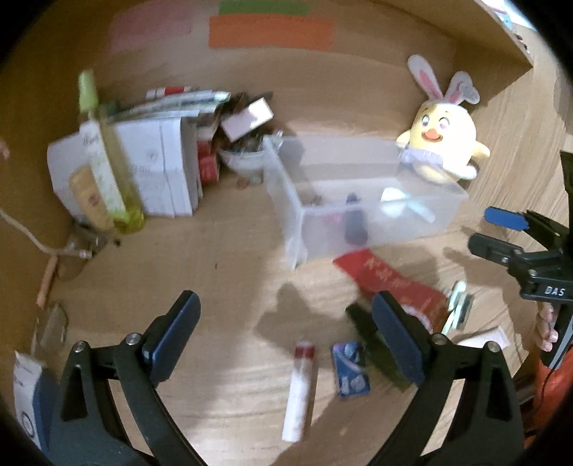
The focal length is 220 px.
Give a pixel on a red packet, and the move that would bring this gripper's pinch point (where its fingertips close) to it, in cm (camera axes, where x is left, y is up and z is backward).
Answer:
[390, 283], offset (-10.5, -1.7, -7.0)

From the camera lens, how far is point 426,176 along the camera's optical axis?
30.1 cm

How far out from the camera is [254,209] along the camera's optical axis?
11.45 inches

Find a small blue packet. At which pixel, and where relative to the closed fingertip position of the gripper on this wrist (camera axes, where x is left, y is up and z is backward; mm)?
(349,369), offset (-51, -75, -16)

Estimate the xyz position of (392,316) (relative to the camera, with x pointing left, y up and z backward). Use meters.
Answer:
(-0.045, -0.036, -0.081)

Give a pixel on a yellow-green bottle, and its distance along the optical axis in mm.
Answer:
(107, 168), 178 mm

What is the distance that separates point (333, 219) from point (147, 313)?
0.199 meters

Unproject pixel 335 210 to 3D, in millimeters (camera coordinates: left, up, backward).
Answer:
(-41, 18, -179)

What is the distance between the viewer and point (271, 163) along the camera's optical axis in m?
0.248

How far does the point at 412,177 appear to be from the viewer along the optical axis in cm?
33.5

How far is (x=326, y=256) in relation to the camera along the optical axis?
236 millimetres

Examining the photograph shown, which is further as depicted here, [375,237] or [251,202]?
[251,202]

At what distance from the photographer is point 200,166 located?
286 millimetres

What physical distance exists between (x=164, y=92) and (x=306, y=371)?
0.412 meters

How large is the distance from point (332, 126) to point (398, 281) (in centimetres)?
32.1

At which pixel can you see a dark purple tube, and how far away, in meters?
[354,222], 0.201 meters

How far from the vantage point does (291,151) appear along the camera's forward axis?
0.979ft

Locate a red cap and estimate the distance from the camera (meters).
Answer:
(304,351), 0.152 meters

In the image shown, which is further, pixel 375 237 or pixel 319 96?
pixel 319 96

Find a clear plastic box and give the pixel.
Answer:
[286,200]

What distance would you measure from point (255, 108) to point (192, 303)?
282 mm

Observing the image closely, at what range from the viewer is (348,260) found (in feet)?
0.751

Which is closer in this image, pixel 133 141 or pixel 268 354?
pixel 268 354
